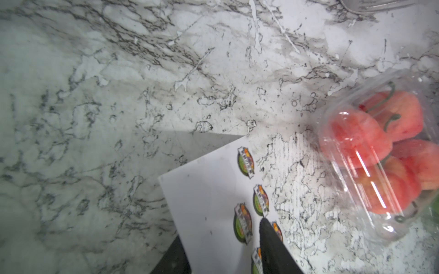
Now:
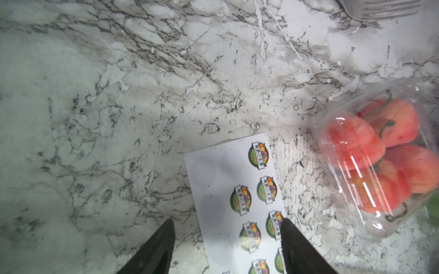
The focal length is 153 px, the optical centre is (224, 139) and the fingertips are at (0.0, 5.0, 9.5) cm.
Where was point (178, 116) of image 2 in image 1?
[166, 113]
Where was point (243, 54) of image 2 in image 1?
[236, 46]
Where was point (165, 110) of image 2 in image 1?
[151, 107]
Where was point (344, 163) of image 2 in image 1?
[349, 161]
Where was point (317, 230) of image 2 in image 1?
[321, 234]
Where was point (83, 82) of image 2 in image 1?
[54, 76]
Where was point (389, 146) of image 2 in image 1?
[395, 141]
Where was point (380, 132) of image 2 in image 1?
[385, 126]
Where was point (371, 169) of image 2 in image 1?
[379, 166]
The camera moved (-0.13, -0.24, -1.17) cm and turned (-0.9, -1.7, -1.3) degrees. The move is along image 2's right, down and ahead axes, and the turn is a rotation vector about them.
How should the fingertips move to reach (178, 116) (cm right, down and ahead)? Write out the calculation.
In image 1: (166, 113)
Lens distortion: small
Corrected for the turn = (166, 113) rotated by (0.9, 1.7, 1.3) degrees = (172, 110)
Shift in x = 172 − 178 = -6 px, too small to triangulate
Depth ≈ 12.1 cm
Right of the camera = (x − centre x) × depth ÷ focal length = (178 − 224) × 12.1 ÷ 153 = -3.6 cm
Down from the camera = (y − centre y) × depth ÷ focal length = (116 − 139) × 12.1 ÷ 153 = -1.8 cm
Offset = (right, down, depth) − fingertips = (-3.6, -1.8, 12.1) − (0.0, 5.0, 9.5) = (-3.6, -6.8, 2.6) cm
Between the fingers? no
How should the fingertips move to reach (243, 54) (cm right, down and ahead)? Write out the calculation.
In image 1: (236, 46)
Lens distortion: small
Corrected for the turn = (236, 46) rotated by (0.9, 1.7, 1.3) degrees = (243, 43)
Shift in y = 43 − 54 = -11 px
Pixels from centre = 43 − 139 = -96 px
Depth = (focal length × move down − pixels from centre × move ahead) ÷ shift = (153 × (-0.24) − (-96) × (-1.17)) ÷ (-11) = (-36.72 − 112.32) ÷ (-11) = -149.04 ÷ (-11) = 13.5 cm
Right of the camera ≈ 1.7 cm
Down from the camera ≈ -7.1 cm
Offset = (right, down, depth) − fingertips = (1.7, -7.1, 13.5) − (0.0, 5.0, 9.5) = (1.7, -12.1, 4.0) cm
Between the fingers? no
